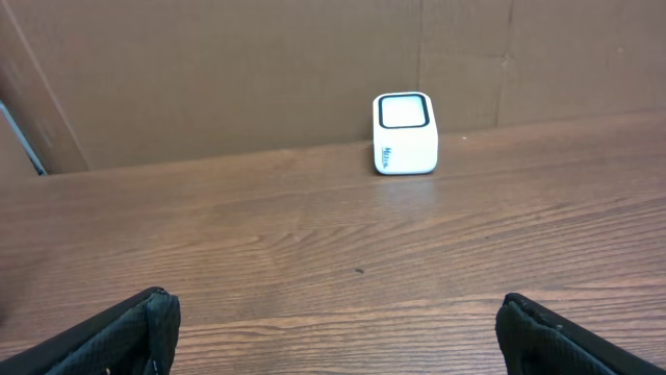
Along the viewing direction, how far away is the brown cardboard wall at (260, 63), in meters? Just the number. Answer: 0.568
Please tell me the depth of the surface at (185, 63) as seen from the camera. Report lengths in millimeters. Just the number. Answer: 569
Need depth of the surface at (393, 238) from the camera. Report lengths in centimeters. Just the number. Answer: 37.5
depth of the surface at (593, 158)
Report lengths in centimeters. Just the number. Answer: 47.9
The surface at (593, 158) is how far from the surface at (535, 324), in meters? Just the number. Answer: 0.521
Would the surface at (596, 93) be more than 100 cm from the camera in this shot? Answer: No
